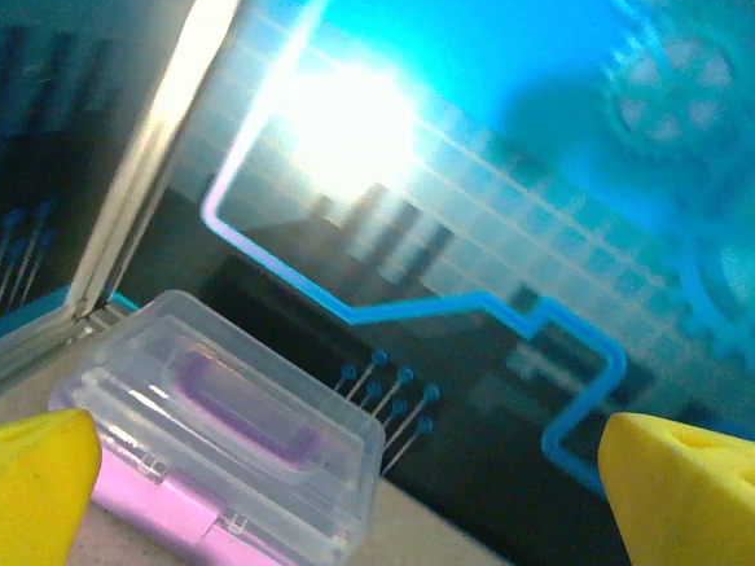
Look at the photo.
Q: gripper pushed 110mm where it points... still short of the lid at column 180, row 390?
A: Yes.
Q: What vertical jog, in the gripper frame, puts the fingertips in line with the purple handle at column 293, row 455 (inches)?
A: 9.9in down.
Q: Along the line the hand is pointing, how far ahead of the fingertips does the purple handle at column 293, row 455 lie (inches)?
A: 8.5in.
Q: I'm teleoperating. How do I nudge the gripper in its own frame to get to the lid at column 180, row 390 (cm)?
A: 12.8cm to the left; 19.5cm down; 22.6cm forward.
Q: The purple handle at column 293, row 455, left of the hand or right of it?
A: Left.
